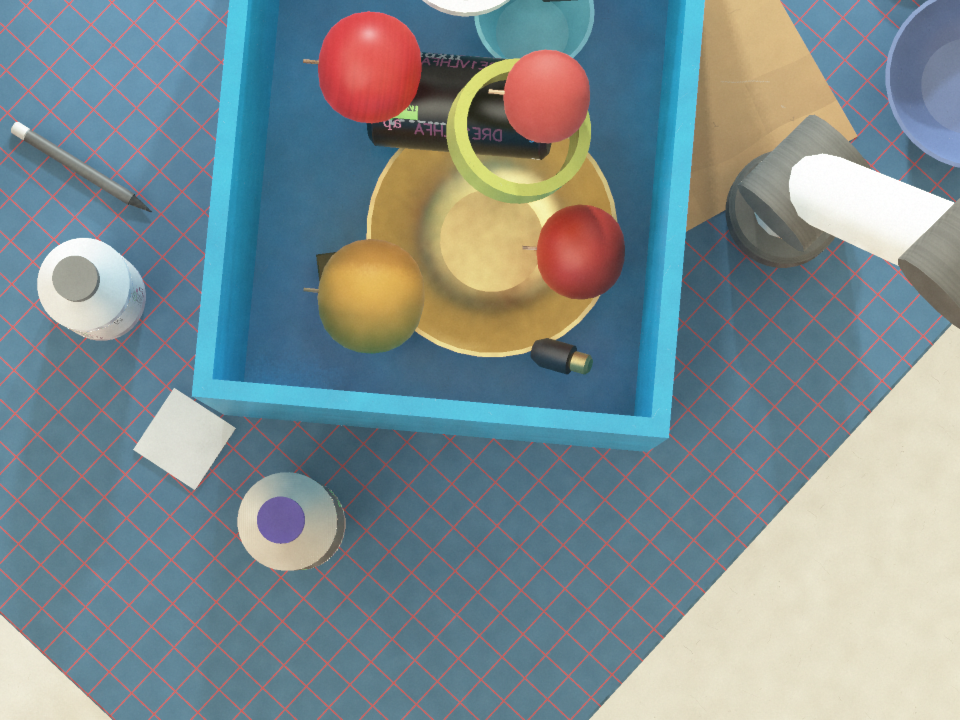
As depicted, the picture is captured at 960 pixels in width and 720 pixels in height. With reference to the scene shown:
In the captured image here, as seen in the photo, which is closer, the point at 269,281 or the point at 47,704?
the point at 269,281

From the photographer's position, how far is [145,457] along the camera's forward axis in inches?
76.21

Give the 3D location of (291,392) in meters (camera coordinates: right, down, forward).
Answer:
(-0.118, 0.020, 1.722)

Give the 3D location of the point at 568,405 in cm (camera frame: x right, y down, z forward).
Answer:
(6.2, 3.2, 193.8)

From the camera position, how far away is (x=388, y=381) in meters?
1.94

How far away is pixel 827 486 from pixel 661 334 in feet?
2.99

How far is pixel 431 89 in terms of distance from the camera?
1.83 m

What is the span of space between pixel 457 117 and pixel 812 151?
0.23 metres

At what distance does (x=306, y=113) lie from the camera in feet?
6.41

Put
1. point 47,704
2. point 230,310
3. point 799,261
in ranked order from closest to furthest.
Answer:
point 230,310
point 799,261
point 47,704

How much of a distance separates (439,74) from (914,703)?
39.62 inches

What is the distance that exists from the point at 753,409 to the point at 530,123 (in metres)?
0.31

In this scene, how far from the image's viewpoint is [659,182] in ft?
6.13

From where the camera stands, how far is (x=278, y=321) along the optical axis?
6.374 feet

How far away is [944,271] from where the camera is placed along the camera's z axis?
1547 millimetres

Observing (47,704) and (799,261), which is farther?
(47,704)

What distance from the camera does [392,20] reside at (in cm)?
178.7
